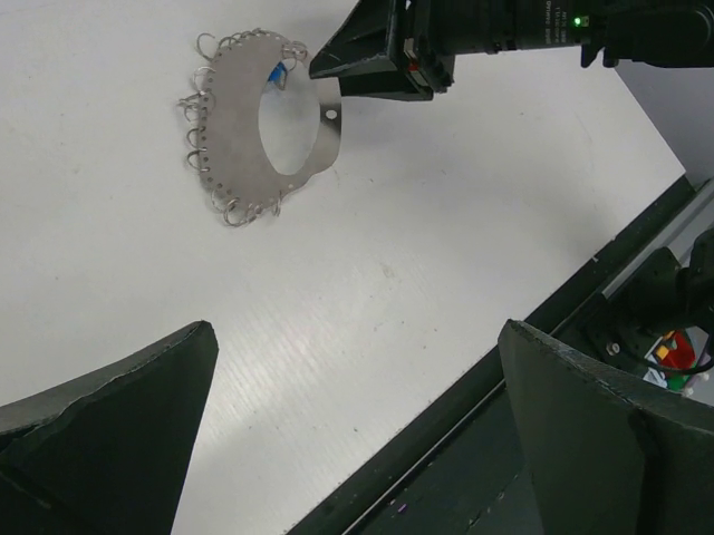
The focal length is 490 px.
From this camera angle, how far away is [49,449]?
70 millimetres

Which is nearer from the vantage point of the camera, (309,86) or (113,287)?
(113,287)

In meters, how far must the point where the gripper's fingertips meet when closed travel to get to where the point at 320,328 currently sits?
0.250

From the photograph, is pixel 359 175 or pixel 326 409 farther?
pixel 359 175

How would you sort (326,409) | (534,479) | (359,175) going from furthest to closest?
(359,175), (326,409), (534,479)

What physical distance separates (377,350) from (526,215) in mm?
232

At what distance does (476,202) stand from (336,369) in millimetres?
231

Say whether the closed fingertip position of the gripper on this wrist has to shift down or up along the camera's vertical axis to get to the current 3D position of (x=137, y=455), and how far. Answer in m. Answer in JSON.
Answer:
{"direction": "down", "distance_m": 0.018}

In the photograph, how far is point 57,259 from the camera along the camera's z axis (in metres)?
0.342

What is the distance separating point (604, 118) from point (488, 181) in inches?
9.21

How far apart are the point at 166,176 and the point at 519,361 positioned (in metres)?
0.337

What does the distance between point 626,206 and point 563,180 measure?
0.317 ft

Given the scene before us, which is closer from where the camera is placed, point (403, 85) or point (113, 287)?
point (113, 287)

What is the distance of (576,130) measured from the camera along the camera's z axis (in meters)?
0.589

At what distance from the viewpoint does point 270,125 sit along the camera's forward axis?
43.6 cm

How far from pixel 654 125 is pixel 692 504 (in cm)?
73.2

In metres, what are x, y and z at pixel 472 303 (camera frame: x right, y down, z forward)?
(0.109, 0.034, 0.456)

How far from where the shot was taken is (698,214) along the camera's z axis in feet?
2.072

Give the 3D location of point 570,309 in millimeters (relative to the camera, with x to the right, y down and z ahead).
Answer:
(223, 44, 499)

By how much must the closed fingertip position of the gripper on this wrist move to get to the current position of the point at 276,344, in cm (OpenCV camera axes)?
(-6.4, 4.1, 22.9)

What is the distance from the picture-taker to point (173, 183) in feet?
1.273

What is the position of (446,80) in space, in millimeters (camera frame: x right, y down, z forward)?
(71, -149, 384)

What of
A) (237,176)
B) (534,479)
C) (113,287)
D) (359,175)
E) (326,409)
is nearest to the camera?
(534,479)

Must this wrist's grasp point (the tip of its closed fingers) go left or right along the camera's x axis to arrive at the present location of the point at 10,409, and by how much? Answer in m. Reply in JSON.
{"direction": "left", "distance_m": 0.060}

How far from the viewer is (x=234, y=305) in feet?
1.233

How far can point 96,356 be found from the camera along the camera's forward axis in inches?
13.07

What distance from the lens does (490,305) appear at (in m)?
0.463
